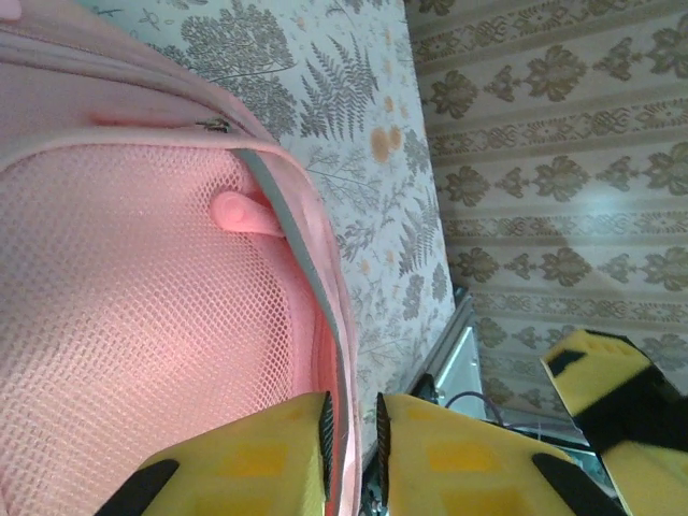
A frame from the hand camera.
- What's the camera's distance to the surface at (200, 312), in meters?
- 0.143 meters from the camera.
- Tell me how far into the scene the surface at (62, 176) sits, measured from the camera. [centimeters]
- Its depth is about 10.8 centimeters.
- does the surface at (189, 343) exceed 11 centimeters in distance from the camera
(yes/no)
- Yes
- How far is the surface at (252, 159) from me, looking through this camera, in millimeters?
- Looks like 150 millimeters.
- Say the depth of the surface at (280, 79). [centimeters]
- About 34.4 centimeters.
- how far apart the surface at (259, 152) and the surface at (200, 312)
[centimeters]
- Looks like 6.1 centimeters.
